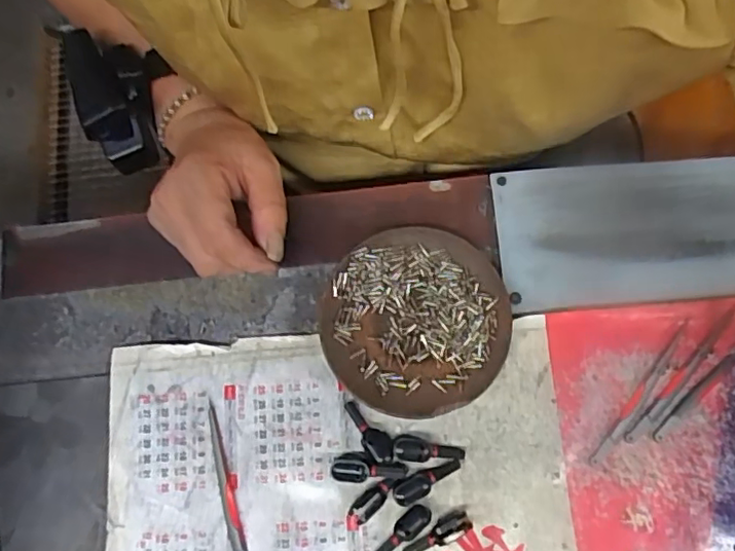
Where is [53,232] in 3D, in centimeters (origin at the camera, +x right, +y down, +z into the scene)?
(-21.0, -2.8, 41.1)

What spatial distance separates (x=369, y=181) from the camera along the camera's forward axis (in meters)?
0.482

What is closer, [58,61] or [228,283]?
[228,283]

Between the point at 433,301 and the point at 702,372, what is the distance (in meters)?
0.171

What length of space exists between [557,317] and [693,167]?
14.0 cm

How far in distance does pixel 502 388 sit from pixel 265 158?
0.662 ft

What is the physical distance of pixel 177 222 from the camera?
35.3 centimetres

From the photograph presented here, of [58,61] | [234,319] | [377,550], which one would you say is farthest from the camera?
[58,61]

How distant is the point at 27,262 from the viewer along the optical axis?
406 millimetres

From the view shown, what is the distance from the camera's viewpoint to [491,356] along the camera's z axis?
1.208ft

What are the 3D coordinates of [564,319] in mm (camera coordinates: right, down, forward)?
(125, 28, 382)

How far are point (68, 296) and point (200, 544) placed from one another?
0.179m

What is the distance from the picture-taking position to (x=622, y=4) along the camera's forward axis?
0.803ft

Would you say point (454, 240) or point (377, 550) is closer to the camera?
point (377, 550)

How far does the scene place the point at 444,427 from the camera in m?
0.371

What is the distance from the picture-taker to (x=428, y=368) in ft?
1.217

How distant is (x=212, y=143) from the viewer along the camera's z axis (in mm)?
363

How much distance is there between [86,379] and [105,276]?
0.068m

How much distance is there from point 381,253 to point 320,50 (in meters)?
0.127

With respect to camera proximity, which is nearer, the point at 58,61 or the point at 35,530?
the point at 35,530

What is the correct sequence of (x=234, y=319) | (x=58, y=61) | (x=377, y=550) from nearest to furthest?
1. (x=377, y=550)
2. (x=234, y=319)
3. (x=58, y=61)

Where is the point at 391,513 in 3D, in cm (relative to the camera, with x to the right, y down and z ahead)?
(1.4, 14.2, 36.0)

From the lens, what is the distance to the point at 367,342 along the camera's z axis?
377mm
